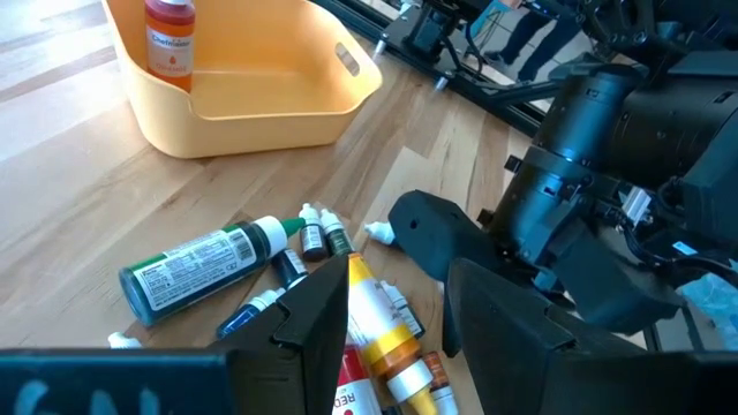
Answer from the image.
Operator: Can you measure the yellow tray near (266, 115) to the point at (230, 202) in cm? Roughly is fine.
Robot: Around 7 centimetres.
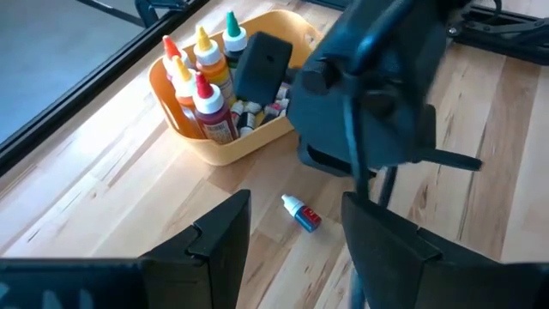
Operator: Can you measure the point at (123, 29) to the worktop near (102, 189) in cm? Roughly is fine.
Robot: Around 234 centimetres.
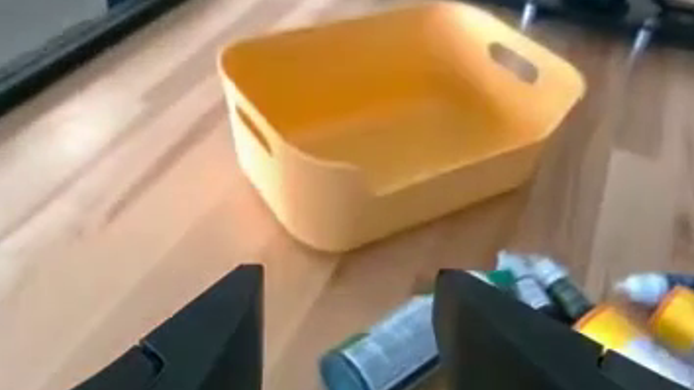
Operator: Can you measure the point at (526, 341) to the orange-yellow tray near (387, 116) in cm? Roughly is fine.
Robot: Around 43 centimetres.
